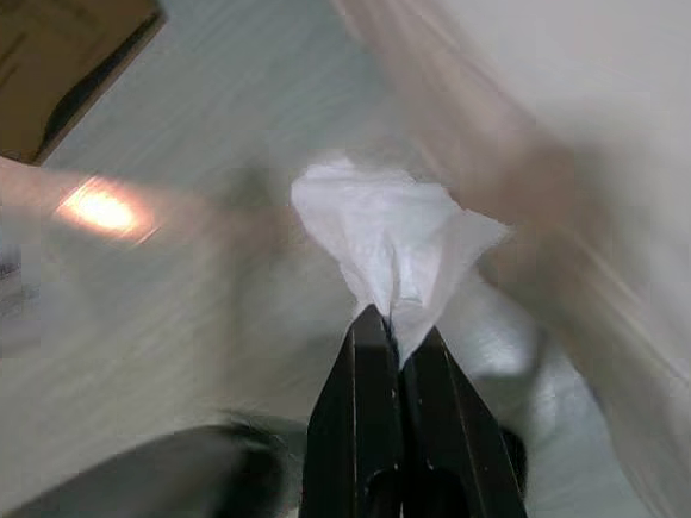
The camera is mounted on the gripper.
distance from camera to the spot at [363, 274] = 4.0 inches
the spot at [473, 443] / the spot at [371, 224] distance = 2.1 inches
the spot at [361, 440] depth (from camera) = 2.7 inches
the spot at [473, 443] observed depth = 2.7 inches
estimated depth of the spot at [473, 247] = 4.0 inches
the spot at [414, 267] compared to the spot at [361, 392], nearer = the spot at [361, 392]
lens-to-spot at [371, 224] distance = 4.2 inches
